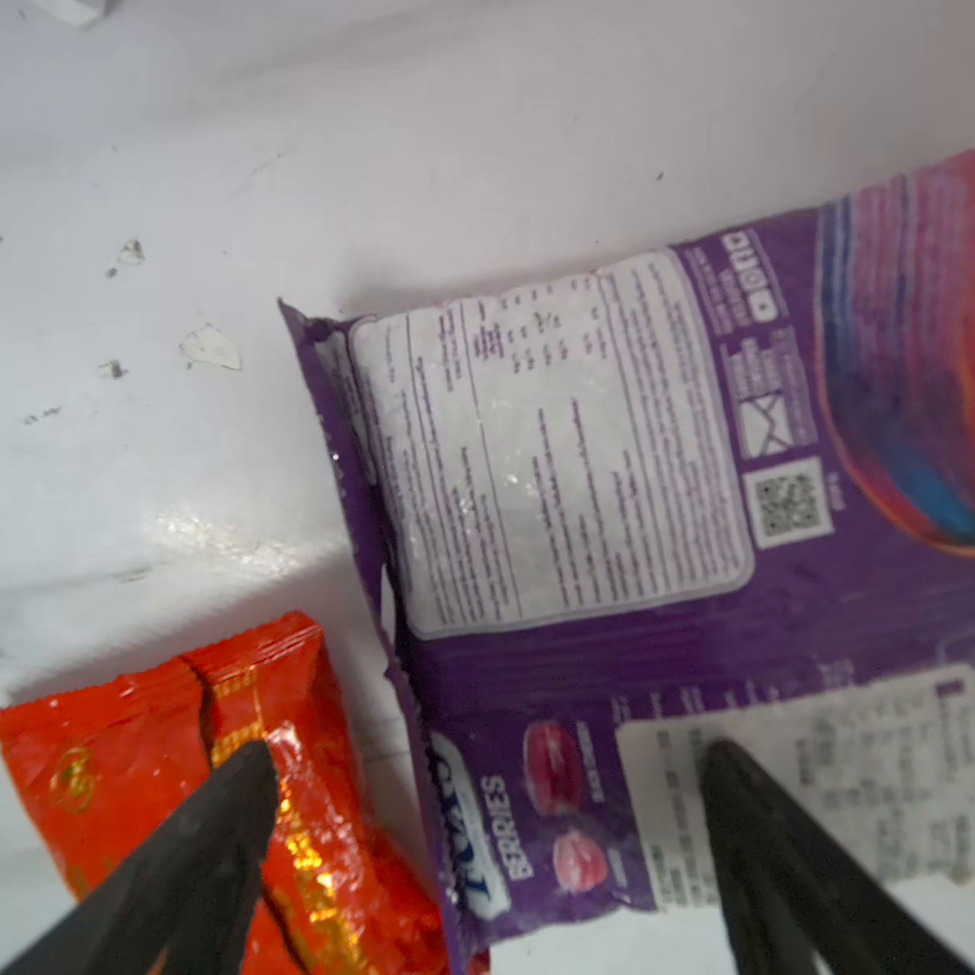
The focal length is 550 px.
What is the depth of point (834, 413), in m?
0.086
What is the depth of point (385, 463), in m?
0.088
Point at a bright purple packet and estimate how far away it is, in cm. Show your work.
Pixel: (773, 485)
Opposite edges: (738, 226), (908, 875)
Apparent size = √((908 − 738)² + (875 − 226)²) = 671 px
Physical size ≈ 10.8 cm
Distance = focal length × physical size ÷ apparent size = 550 × 10.8 ÷ 671 = 8.9 cm
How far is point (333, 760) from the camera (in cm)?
11.3
